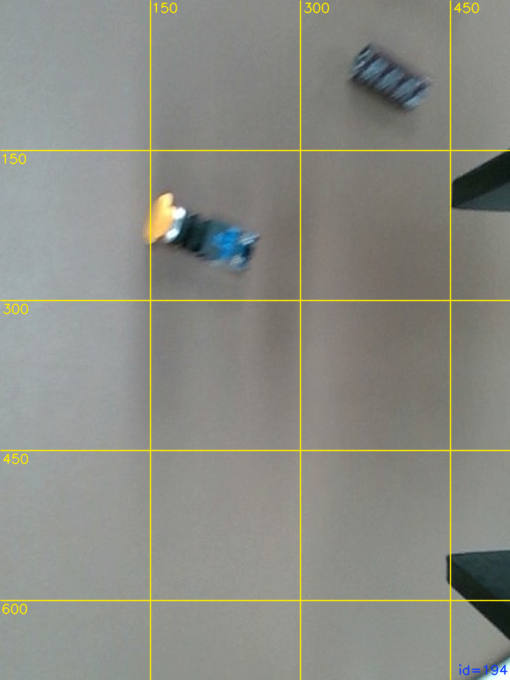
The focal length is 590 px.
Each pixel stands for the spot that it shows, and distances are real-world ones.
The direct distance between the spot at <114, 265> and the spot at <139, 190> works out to 6.1 centimeters.
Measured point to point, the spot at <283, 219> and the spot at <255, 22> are 15.9 centimeters apart.
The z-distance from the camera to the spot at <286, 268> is 49.9 centimeters.
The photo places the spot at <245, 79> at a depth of 47.2 centimeters.
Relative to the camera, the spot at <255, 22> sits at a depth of 47.0 centimeters.
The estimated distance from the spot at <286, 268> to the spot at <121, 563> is 28.0 centimeters.
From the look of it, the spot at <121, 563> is 48.2 centimeters from the camera.
